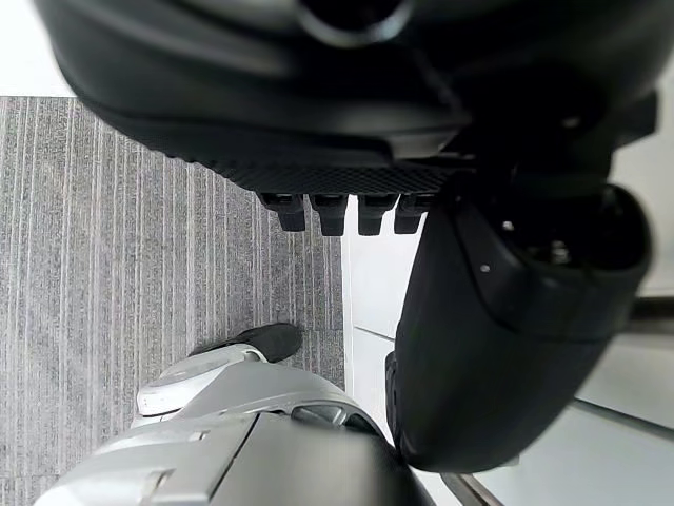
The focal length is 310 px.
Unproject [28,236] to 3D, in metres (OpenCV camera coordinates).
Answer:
(-0.539, -0.055, 0.517)

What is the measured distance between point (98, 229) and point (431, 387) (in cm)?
66.0

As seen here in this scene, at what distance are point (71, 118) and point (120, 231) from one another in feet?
0.707

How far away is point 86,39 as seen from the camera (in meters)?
0.039

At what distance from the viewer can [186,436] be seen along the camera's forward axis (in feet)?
0.270

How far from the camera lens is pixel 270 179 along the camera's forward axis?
0.258ft

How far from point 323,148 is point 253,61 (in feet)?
0.049

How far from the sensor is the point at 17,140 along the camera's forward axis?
0.523 metres

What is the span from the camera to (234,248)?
0.577 m

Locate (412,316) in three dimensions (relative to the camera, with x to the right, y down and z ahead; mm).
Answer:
(12, 10, 66)

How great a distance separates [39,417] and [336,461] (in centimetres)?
69.1

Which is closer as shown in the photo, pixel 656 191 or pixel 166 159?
pixel 656 191

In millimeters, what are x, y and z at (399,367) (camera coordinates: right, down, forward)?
(11, 22, 73)

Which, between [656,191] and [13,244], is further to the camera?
[13,244]

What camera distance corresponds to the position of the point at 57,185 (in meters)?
0.530

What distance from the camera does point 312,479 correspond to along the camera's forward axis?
2.65 inches

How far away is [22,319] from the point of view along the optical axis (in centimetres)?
50.7

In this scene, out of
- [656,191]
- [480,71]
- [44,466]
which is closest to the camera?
[480,71]

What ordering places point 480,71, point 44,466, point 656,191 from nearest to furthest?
point 480,71 → point 656,191 → point 44,466

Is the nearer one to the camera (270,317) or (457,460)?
(457,460)

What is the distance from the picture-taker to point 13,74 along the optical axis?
0.463m

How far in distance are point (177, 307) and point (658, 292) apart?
0.611 m

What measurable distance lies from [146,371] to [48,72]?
0.493 meters
